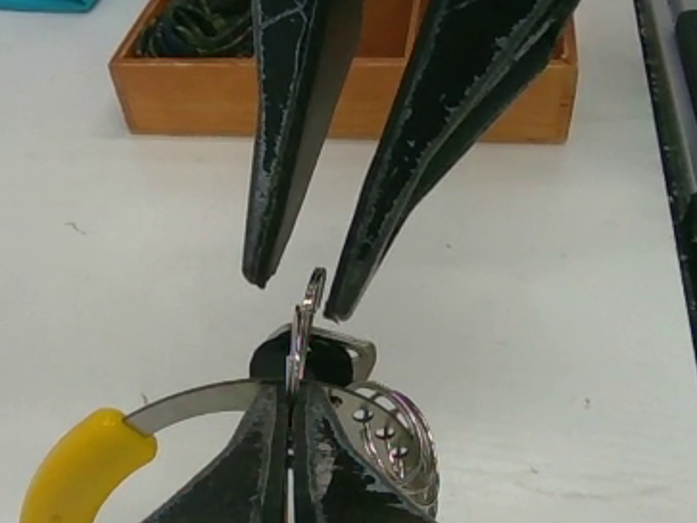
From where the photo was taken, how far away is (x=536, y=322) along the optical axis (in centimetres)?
33.6

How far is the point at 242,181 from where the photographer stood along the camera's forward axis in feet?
1.384

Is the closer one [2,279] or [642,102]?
[2,279]

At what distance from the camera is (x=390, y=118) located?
5.21 inches

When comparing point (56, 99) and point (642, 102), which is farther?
point (56, 99)

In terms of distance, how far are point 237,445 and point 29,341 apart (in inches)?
10.75

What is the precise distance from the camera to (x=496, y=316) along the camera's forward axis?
0.339 meters

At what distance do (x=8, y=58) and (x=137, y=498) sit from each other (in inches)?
15.59

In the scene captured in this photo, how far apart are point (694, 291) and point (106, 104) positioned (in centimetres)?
36.6

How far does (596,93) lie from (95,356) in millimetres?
323

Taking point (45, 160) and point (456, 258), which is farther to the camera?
point (45, 160)

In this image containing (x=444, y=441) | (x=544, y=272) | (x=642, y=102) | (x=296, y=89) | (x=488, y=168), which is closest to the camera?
(x=296, y=89)

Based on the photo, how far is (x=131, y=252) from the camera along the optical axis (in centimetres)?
38.5

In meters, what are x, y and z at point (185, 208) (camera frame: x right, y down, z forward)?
(-0.089, -0.029, 0.408)

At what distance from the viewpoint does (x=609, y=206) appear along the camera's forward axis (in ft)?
1.270

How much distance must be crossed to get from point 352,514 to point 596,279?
0.962 ft

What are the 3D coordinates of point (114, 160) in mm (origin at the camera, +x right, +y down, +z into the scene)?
(-140, -60, 444)

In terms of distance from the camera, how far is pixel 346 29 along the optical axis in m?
0.146

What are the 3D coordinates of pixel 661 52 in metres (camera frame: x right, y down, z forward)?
(0.193, -0.128, 0.480)

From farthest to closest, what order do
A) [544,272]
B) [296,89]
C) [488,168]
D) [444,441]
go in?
[488,168], [544,272], [444,441], [296,89]

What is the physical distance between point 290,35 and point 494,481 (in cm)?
20.5

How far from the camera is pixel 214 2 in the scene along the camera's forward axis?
1.416ft

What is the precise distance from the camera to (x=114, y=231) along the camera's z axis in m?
0.399
